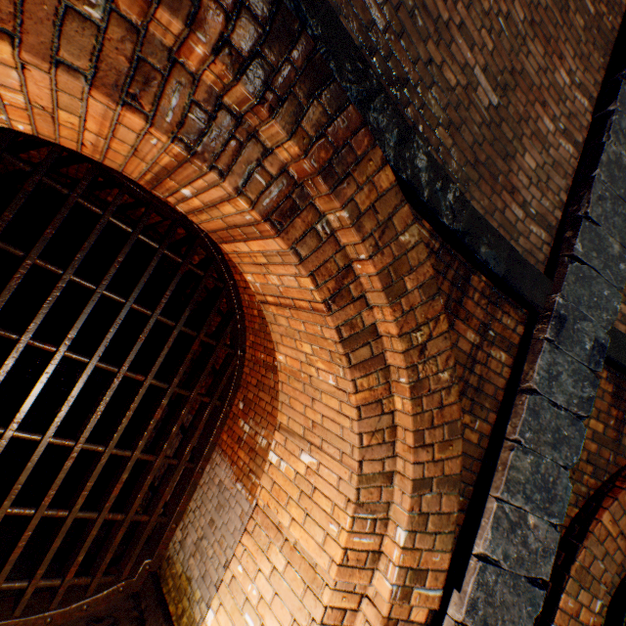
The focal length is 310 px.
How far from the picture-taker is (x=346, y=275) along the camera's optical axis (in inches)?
68.2

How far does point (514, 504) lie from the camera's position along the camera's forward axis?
2113mm

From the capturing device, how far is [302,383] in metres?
2.22

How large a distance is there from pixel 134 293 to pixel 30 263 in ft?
2.92

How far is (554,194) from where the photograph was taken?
270 cm

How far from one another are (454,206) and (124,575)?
17.3 feet

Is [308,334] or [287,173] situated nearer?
[287,173]

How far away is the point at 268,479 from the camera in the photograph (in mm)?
2418

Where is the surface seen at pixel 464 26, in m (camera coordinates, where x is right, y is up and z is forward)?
(1.03, 1.95, 2.13)

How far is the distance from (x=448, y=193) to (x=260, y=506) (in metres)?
2.61

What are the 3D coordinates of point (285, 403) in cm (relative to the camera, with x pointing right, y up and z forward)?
(-22, -70, 243)

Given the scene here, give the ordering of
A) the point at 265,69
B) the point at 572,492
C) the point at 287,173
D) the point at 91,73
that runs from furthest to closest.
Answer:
the point at 572,492 > the point at 287,173 > the point at 265,69 > the point at 91,73

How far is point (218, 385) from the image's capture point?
4.27m

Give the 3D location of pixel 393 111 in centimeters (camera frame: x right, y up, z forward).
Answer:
(43, 108, 168)

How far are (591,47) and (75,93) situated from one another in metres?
4.35

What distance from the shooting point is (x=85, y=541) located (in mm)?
3490

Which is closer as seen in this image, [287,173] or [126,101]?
[126,101]

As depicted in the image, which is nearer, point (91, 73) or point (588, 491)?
point (91, 73)

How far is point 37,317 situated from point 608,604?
9.01m

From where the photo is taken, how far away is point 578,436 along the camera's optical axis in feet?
7.72

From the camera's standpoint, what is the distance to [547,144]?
8.81 ft

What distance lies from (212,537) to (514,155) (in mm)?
4811

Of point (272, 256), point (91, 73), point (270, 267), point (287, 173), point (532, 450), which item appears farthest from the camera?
point (532, 450)
